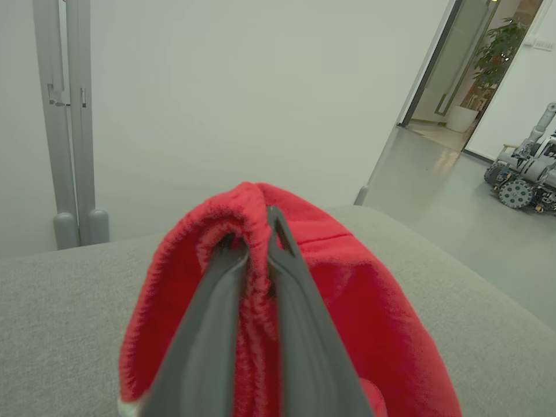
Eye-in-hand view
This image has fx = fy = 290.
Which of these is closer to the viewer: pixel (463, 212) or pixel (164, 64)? pixel (164, 64)
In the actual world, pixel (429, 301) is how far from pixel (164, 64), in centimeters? approximately 60.5 cm
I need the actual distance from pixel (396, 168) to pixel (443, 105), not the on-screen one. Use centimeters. approximately 230.4 cm
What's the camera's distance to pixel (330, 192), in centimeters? approximately 104.4 cm
